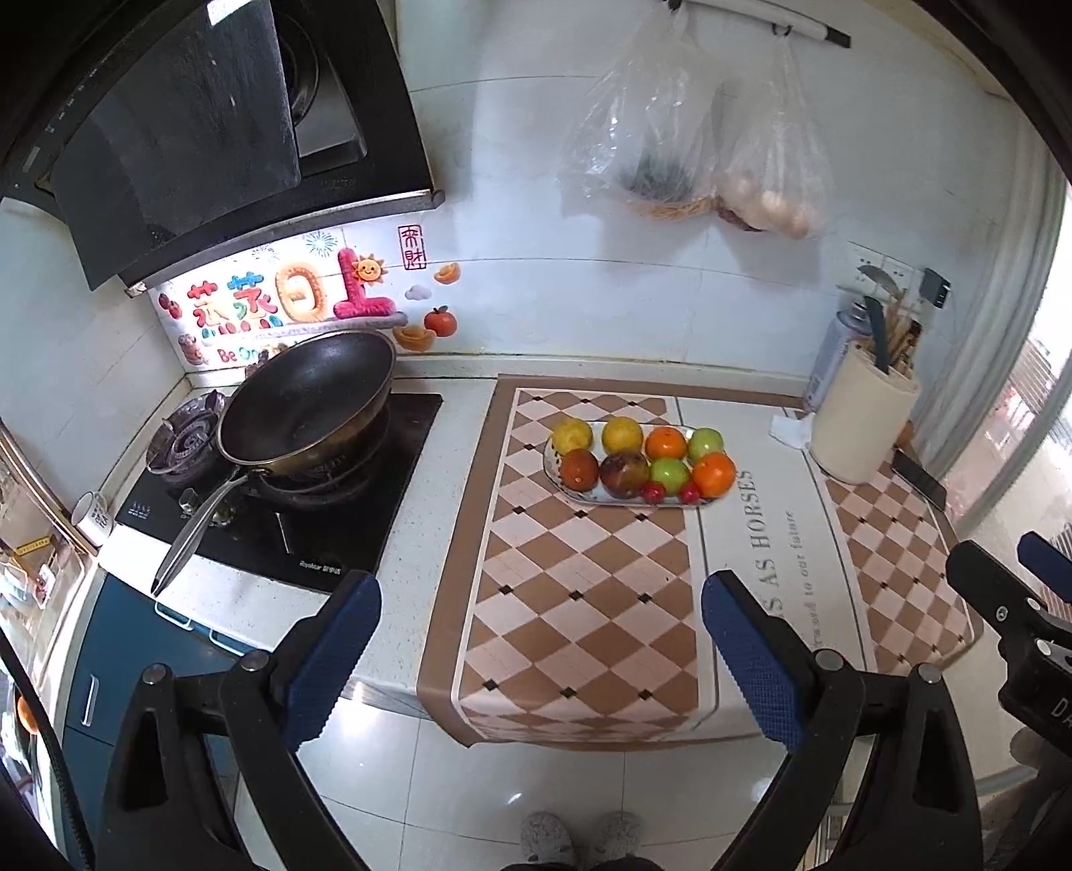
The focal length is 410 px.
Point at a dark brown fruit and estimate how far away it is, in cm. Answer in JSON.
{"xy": [578, 473], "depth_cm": 52.7}
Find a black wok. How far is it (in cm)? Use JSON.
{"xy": [310, 400], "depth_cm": 62.3}
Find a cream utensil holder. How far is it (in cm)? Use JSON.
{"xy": [865, 409], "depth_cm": 47.4}
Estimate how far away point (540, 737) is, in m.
0.48
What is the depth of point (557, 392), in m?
0.72
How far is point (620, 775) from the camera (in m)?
0.86
